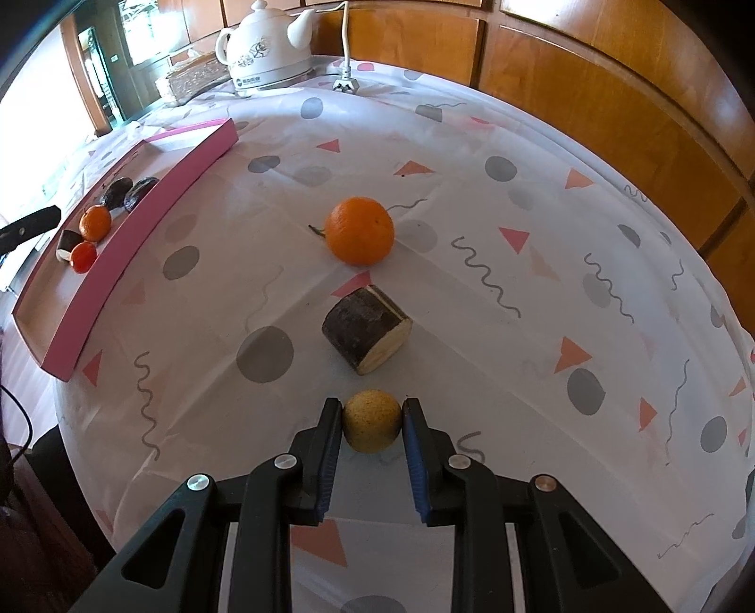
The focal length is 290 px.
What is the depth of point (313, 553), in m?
0.10
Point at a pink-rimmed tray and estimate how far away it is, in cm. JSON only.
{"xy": [179, 152], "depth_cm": 25.1}
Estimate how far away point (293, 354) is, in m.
0.14
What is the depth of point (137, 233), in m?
0.17
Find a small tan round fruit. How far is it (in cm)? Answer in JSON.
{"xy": [371, 411], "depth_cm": 11.1}
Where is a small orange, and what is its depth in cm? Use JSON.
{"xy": [357, 228], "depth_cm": 14.7}
